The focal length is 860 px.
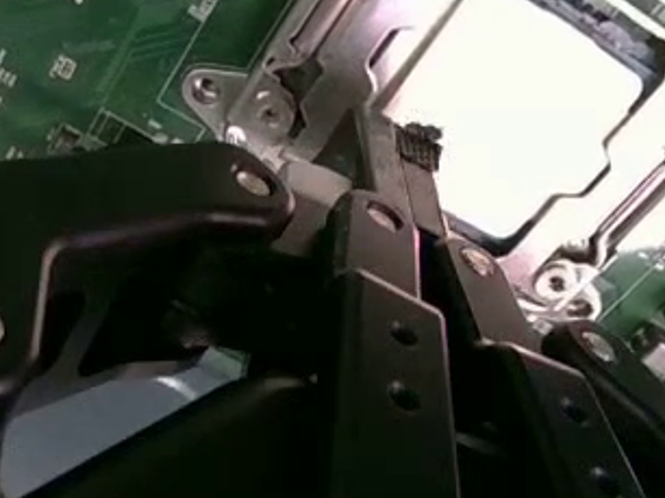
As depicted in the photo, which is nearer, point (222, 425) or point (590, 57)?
point (222, 425)

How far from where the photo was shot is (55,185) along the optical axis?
0.09m

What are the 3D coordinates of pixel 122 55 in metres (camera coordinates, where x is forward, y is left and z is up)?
(0.163, 0.040, 0.037)

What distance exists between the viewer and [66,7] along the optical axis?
158mm

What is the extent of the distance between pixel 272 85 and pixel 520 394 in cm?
8.6

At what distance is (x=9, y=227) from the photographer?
8.3 centimetres

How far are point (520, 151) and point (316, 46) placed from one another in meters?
0.04

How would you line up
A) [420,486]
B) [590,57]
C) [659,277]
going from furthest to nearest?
[659,277]
[590,57]
[420,486]

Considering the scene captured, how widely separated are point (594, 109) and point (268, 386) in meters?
0.10

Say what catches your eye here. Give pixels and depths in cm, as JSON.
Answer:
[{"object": "cpu cover", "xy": [350, 18], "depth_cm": 15.1}]

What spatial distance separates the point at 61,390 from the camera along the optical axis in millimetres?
96

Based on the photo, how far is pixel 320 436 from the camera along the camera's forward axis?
0.08 metres

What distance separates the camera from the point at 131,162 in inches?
4.03

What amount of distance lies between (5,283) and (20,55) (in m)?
0.10

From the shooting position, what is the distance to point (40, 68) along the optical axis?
0.542 feet

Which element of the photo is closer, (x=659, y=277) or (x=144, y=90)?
(x=144, y=90)

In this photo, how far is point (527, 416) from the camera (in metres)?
0.09

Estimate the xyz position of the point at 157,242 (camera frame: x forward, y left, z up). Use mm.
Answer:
(96, 20, 1)
